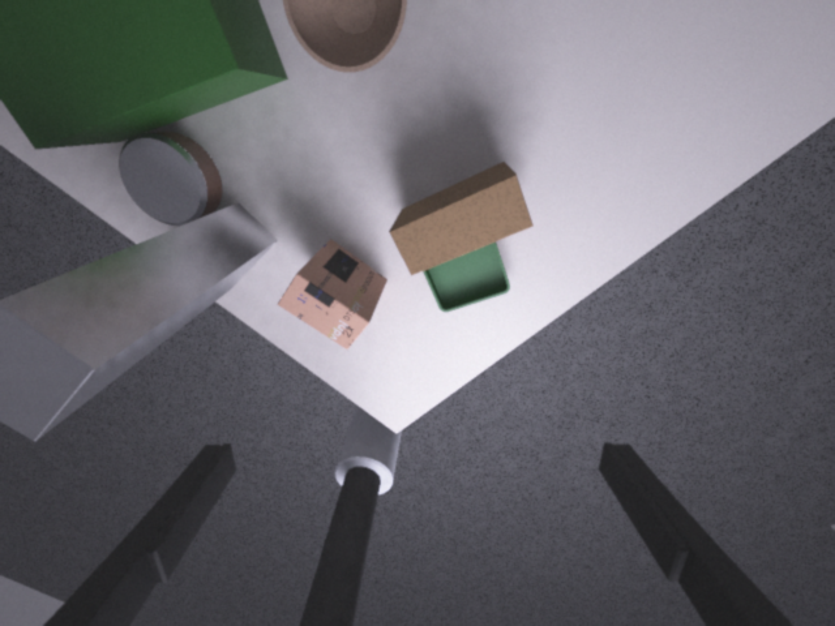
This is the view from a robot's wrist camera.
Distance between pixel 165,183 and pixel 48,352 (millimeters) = 214
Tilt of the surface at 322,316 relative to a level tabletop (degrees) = 0
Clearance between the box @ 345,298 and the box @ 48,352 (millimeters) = 46
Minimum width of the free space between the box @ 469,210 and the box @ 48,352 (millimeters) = 143
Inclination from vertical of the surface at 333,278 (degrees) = 0
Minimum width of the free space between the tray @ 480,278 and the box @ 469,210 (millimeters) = 14
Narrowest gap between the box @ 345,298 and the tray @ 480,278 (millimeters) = 45
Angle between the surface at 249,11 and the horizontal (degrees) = 90
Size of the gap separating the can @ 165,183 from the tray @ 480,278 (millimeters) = 221
